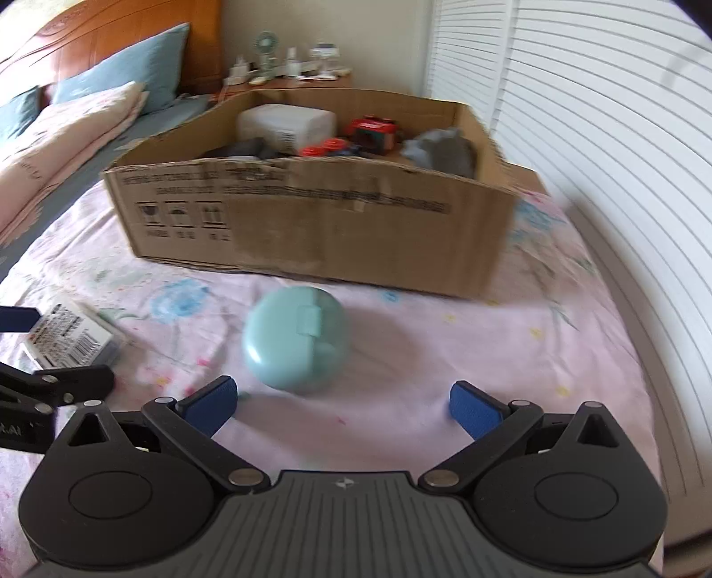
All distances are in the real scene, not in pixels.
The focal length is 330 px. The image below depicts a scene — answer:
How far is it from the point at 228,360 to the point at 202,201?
0.295 feet

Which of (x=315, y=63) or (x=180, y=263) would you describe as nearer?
(x=180, y=263)

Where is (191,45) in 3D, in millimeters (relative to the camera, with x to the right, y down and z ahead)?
(-589, -985, 865)

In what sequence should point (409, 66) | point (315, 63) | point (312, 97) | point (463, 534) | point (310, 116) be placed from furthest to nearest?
point (409, 66) → point (315, 63) → point (312, 97) → point (310, 116) → point (463, 534)

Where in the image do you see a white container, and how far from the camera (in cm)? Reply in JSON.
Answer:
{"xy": [287, 122], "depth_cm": 28.1}

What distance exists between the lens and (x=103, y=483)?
4.4 centimetres

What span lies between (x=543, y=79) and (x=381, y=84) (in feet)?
3.371

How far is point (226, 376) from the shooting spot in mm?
128

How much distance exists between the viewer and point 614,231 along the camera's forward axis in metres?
0.310

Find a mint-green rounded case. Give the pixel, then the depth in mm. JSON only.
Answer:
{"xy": [296, 338], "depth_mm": 130}

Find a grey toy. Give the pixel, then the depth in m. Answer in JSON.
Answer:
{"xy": [445, 151], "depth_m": 0.214}

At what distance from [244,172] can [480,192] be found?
11.6cm

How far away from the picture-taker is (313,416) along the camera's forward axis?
0.474 ft

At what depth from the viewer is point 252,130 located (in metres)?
0.296

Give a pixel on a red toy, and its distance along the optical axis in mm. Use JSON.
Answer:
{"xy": [374, 131], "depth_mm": 301}

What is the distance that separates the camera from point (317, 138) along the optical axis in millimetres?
297

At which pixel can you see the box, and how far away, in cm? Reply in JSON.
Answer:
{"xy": [321, 227], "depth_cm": 17.1}

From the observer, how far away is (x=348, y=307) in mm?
190

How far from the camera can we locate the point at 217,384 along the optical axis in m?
0.116

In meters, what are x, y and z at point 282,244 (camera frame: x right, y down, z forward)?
(-0.036, -0.034, 0.184)

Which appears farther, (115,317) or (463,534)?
(115,317)

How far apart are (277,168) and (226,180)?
0.031 metres
